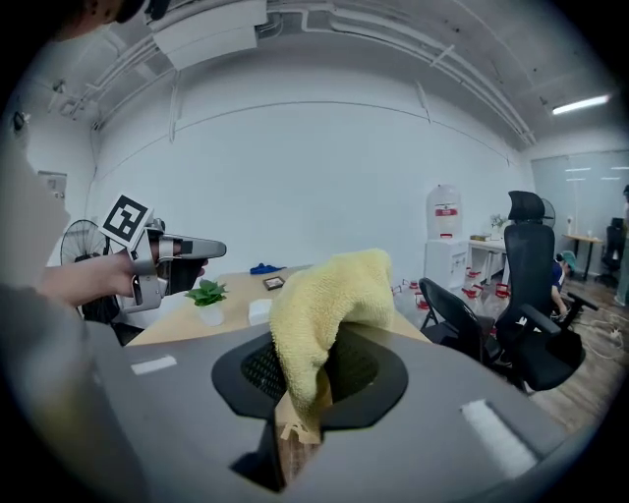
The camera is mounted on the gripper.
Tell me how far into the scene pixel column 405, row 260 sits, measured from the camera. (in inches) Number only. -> 48.6
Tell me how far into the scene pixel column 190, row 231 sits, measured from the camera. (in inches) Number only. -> 39.7
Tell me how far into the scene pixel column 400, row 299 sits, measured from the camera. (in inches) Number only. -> 40.3
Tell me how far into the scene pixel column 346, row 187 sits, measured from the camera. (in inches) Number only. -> 43.5
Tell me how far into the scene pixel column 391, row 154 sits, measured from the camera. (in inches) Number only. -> 43.2
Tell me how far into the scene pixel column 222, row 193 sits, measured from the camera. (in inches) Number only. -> 39.6
